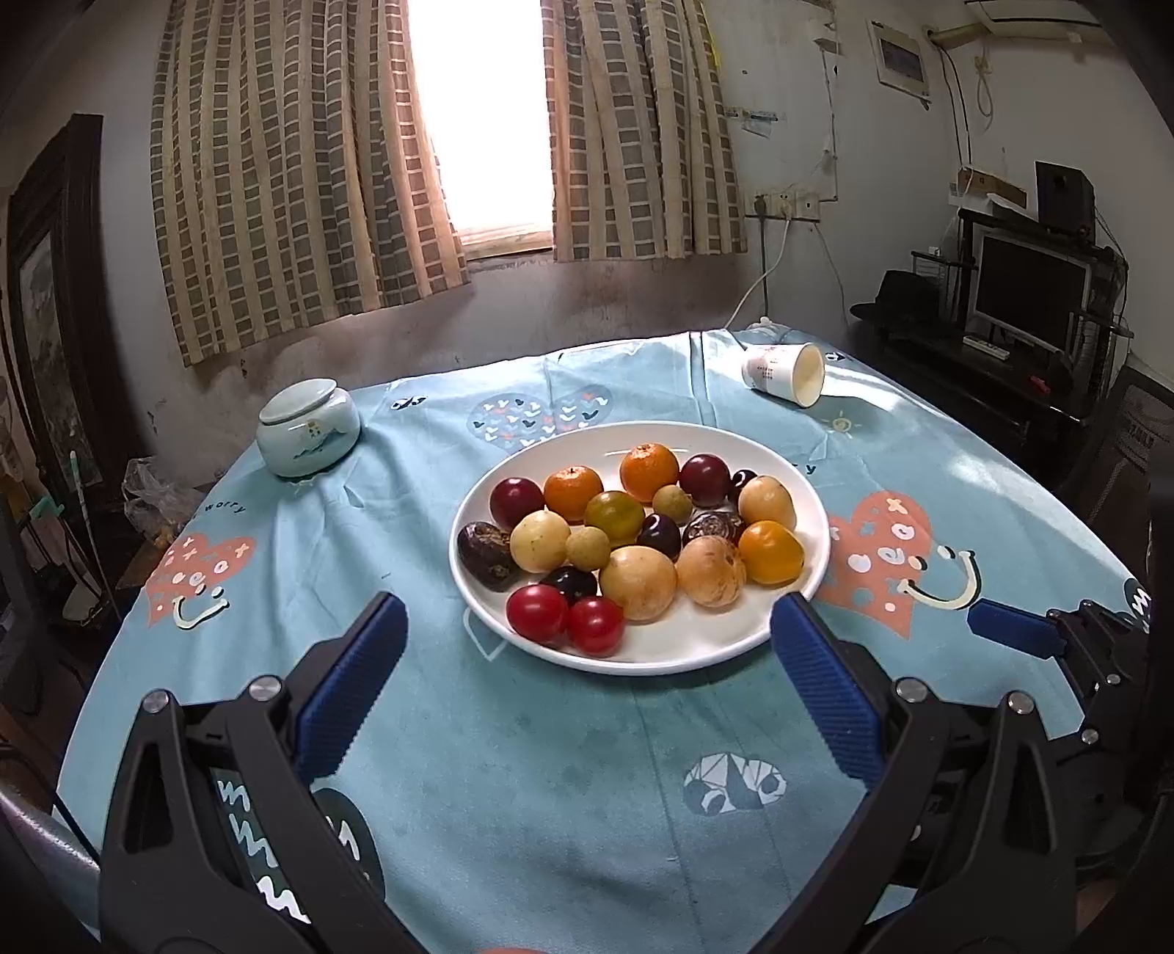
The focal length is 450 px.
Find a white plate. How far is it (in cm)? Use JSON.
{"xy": [690, 637], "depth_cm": 23.7}
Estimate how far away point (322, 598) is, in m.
0.290
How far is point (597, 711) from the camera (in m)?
0.211
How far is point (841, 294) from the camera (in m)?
1.146
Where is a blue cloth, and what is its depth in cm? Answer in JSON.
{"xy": [544, 806], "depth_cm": 16.7}
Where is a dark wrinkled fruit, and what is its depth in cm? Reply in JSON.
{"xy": [483, 544], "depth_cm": 27.2}
